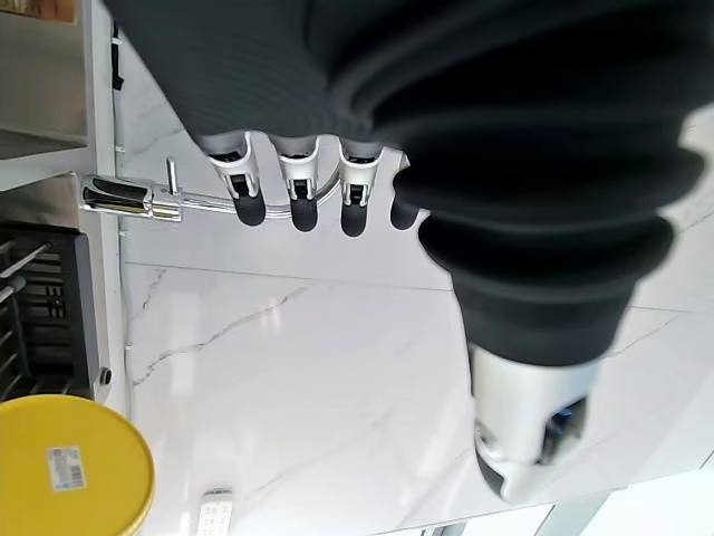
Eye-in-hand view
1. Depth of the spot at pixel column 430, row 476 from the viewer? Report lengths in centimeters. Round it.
The depth is 105 cm.
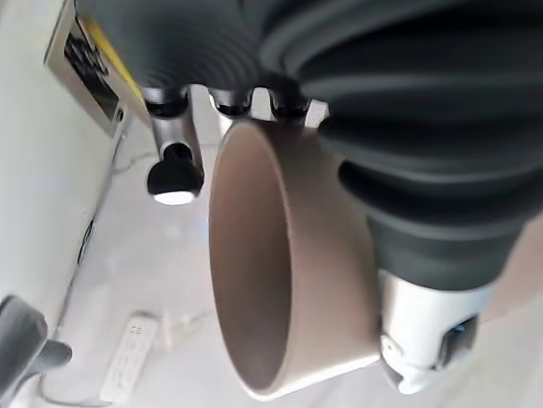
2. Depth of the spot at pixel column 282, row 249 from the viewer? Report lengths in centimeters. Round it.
The depth is 16 cm.
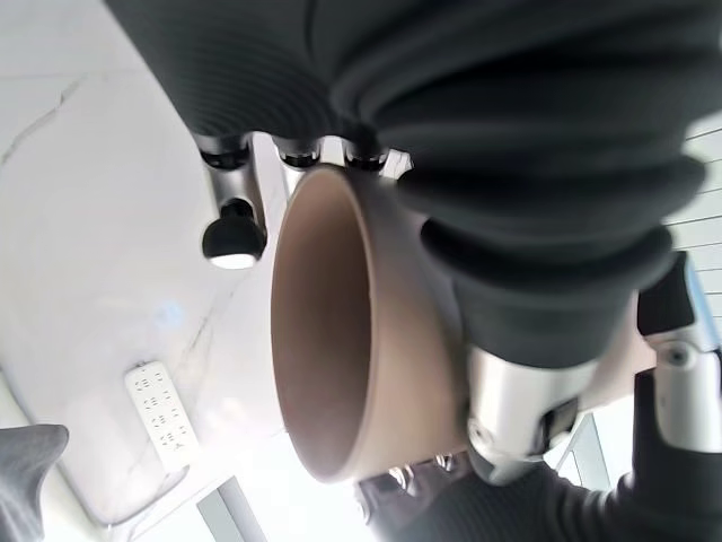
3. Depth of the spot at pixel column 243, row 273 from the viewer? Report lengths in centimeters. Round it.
The depth is 79 cm.
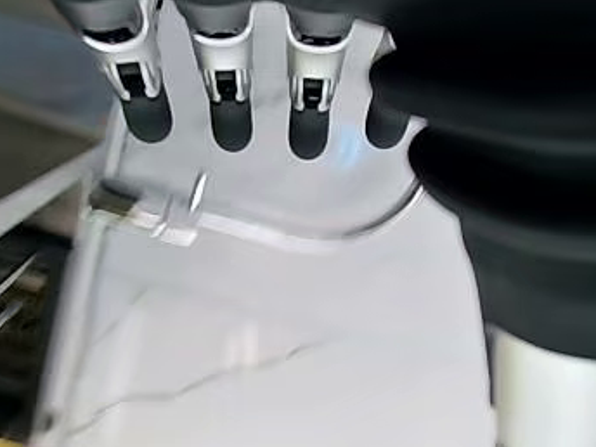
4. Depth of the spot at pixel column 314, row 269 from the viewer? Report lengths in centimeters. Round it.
The depth is 68 cm.
